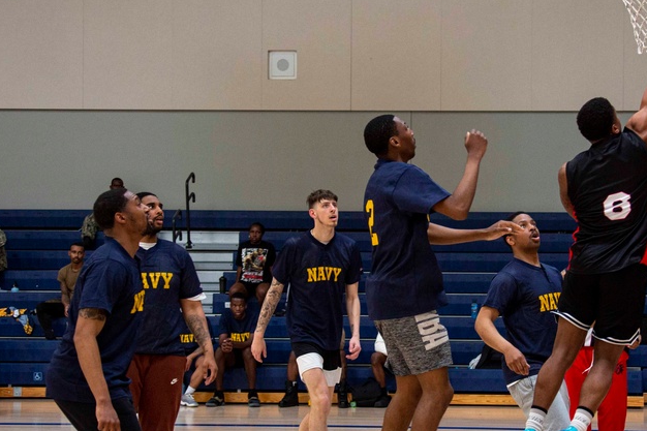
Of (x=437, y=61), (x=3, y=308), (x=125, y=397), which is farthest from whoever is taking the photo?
(x=437, y=61)

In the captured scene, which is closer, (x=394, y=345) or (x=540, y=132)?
(x=394, y=345)

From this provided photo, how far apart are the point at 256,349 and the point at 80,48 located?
1131 cm

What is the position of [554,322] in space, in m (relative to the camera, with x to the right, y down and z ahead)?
(1.32, 0.61, 5.74)

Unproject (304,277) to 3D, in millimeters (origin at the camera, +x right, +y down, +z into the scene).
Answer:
(-129, 421, 6921)

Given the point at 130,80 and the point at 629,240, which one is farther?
the point at 130,80

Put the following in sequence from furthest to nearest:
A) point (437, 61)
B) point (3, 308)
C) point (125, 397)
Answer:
1. point (437, 61)
2. point (3, 308)
3. point (125, 397)

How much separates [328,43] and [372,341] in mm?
5655

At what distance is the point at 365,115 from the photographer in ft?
54.1

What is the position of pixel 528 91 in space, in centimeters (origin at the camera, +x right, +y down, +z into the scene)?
(325, -197, 1608)

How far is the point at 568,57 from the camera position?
15968mm

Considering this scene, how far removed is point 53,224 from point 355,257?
10.4m

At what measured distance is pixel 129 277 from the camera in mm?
4398

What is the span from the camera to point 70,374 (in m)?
4.31

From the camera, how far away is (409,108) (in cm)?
1639

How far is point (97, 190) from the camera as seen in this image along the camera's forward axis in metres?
17.0

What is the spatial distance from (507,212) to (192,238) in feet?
16.6

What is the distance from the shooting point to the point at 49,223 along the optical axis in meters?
16.5

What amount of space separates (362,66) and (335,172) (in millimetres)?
1744

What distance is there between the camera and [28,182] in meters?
17.1

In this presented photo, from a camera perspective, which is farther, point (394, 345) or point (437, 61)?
point (437, 61)

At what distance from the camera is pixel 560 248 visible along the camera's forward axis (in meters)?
14.9

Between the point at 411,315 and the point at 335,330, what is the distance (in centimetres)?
218
